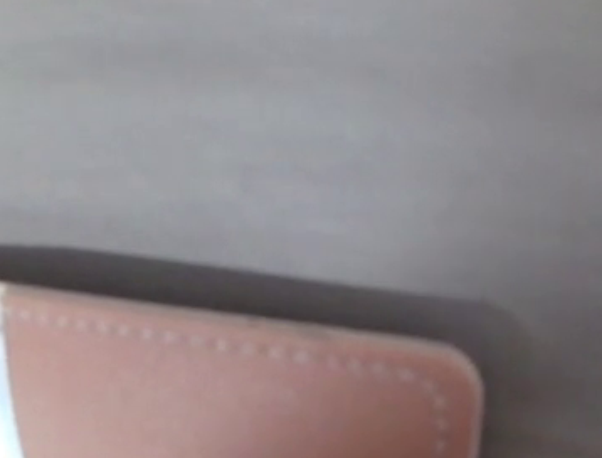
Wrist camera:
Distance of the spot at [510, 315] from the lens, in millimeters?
65
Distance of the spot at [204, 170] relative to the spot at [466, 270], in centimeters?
3
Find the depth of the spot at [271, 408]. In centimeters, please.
7
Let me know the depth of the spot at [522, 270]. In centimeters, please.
6
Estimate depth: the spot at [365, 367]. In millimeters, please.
68
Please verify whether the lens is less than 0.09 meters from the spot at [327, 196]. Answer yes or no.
yes
